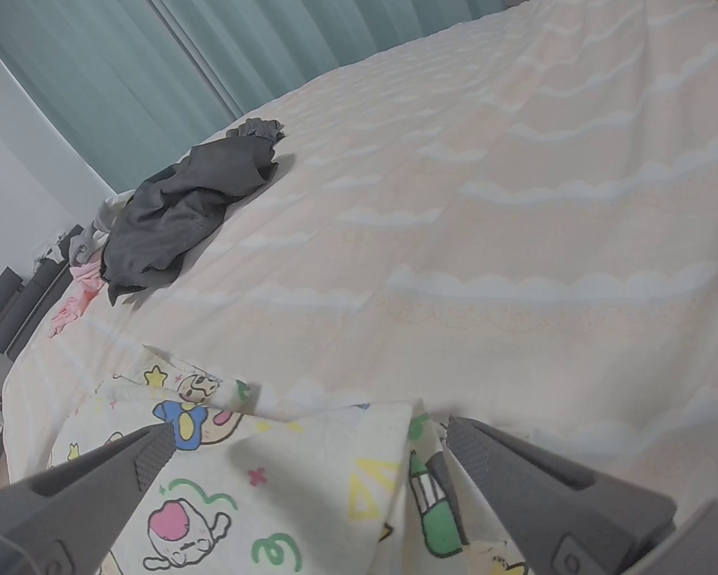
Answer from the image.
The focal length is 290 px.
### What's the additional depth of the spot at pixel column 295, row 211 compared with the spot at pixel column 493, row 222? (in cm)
12.4 centimetres

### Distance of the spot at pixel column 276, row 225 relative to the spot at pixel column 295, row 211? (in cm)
2.6 centimetres

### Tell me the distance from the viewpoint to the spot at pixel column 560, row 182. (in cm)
17.9 centimetres

